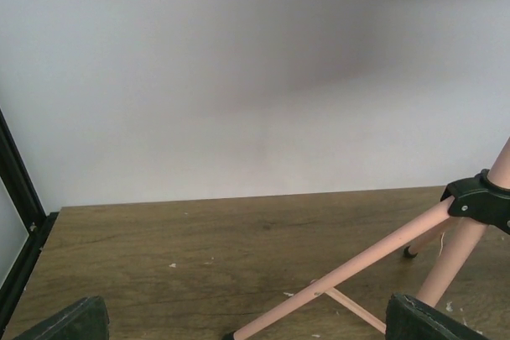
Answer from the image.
Would moving right or moving left take the gripper toward the pink stand @ [432, 223]?
Answer:
right
What 3D move in camera directions (left/right, up/down, forward/back) takes the pink stand @ [432, 223] to the position of the tripod leg @ [470, 230]? A rough figure will do.
Answer:
3 cm right; 1 cm down; 1 cm forward
